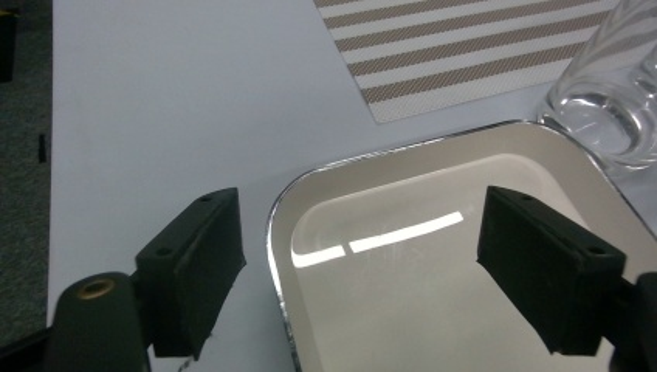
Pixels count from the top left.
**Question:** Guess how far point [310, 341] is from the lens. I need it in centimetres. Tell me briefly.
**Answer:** 13.7cm.

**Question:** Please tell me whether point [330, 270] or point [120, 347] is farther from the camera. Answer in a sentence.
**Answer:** My answer is point [330, 270].

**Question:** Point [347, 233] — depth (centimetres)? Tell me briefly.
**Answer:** About 16.0cm.

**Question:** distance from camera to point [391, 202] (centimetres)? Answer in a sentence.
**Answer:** Its depth is about 16.7cm.

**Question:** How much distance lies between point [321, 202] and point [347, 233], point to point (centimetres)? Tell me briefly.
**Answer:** About 2.0cm.

